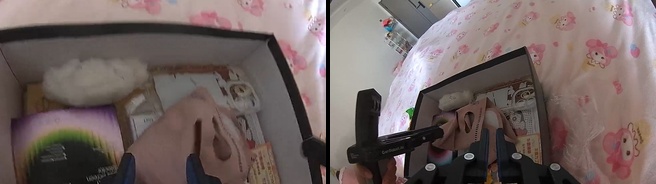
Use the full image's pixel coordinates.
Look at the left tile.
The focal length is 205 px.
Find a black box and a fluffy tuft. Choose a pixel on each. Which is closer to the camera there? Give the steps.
Black box: pixel (289, 79), depth: about 19.1 cm
Fluffy tuft: pixel (93, 81), depth: about 16.5 cm
Comparison: 16.5 < 19.1
Answer: fluffy tuft
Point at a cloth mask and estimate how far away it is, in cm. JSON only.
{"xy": [176, 150], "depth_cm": 14.6}
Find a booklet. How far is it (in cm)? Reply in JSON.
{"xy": [66, 153], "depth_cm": 14.5}
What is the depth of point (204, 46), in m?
0.199
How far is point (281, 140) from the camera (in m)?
0.205
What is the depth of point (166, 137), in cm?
14.9
